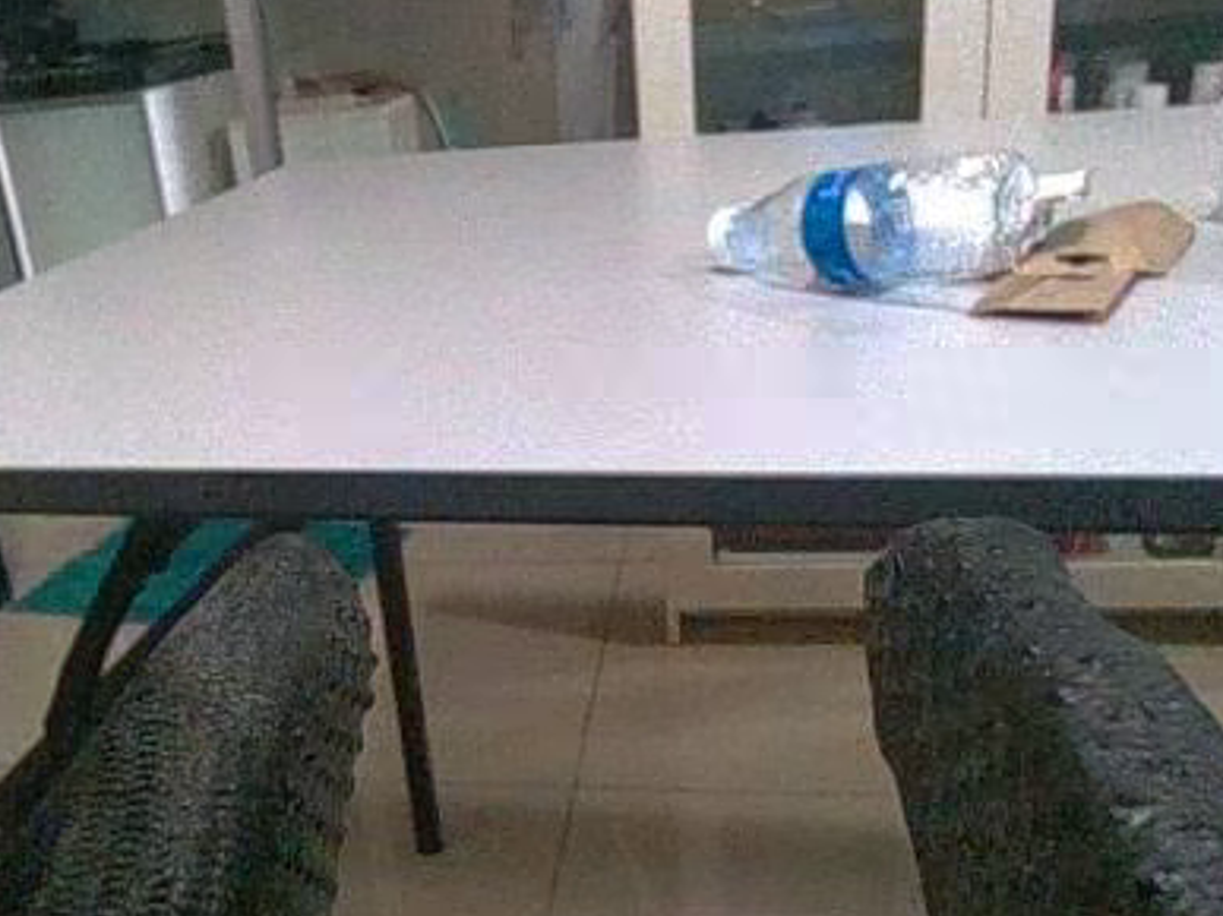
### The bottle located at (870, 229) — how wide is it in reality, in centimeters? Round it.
5 cm

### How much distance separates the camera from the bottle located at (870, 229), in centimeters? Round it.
53 cm

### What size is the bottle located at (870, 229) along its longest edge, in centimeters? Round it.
15 cm

